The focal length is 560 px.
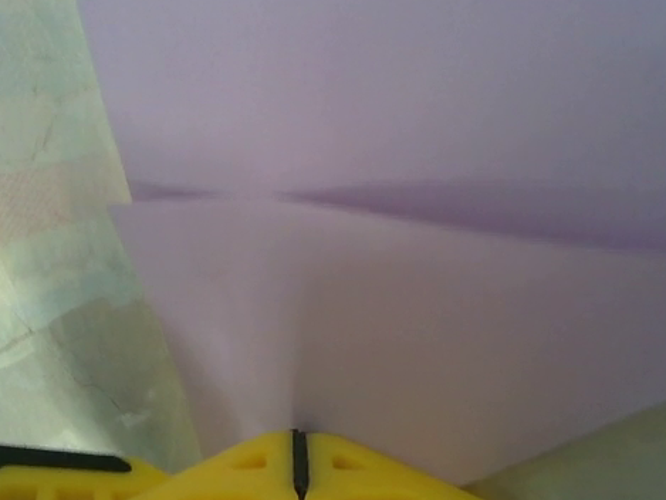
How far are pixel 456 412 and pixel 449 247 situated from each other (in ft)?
0.07

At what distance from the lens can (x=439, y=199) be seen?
63 millimetres

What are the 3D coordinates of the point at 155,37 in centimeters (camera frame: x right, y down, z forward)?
(-2.8, -3.3, 8.5)

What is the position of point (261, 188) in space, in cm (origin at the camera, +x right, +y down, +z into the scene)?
(-1.0, -0.9, 8.1)

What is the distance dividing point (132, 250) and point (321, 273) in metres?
0.05

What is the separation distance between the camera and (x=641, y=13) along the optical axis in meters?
0.05

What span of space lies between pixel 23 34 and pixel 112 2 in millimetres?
37

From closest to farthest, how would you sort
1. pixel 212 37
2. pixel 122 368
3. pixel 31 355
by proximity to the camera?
pixel 212 37 → pixel 122 368 → pixel 31 355

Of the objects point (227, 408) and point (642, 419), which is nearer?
point (642, 419)

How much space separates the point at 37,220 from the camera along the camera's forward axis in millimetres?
140

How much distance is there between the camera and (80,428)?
17.3 cm

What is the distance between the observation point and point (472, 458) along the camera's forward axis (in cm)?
7.2

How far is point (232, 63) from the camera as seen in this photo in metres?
0.08

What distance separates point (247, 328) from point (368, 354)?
25mm

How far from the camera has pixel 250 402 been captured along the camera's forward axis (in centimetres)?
10.1

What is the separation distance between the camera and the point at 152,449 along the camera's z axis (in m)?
0.14

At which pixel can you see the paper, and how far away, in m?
(415, 95), 0.061 m

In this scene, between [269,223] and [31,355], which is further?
[31,355]
